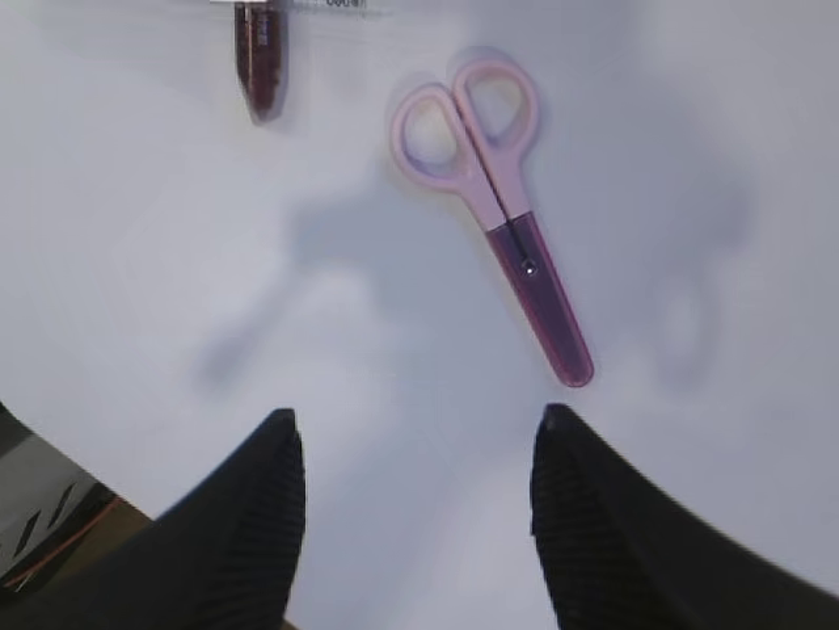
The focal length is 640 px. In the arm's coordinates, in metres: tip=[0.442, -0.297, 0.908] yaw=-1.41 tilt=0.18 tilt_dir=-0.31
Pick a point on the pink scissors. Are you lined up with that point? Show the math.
Pink scissors: pixel (481, 173)
Where the gripper would land: (383, 277)
Error right in the picture: about 0.035 m
Error up in the picture: about 0.037 m
Picture right, in the arm's axes = (cos(yaw), sin(yaw)) = (cos(-1.41), sin(-1.41)) = (0.160, -0.987)
Picture up, in the arm's axes = (-sin(yaw), cos(yaw)) = (0.987, 0.160)
Move = error right * picture right + error up * picture up = 0.035 * (0.160, -0.987) + 0.037 * (0.987, 0.160) = (0.042, -0.029) m
Target = tip + move = (0.442, -0.297) + (0.042, -0.029) = (0.484, -0.326) m
Distance to move = sqrt(0.042^2 + (-0.029)^2) = 0.051 m
Lined up (within 0.02 m)? 0.051 >= 0.02, so no
